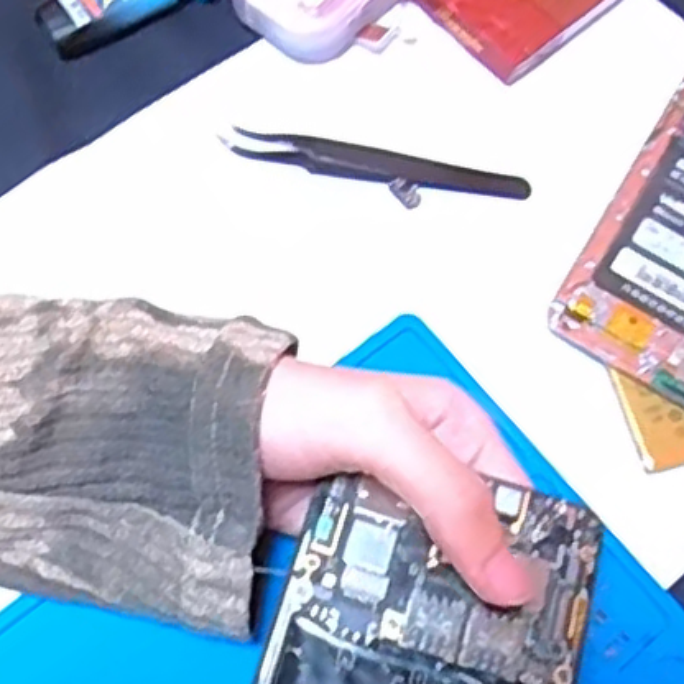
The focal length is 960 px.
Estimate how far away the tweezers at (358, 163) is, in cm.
34.4
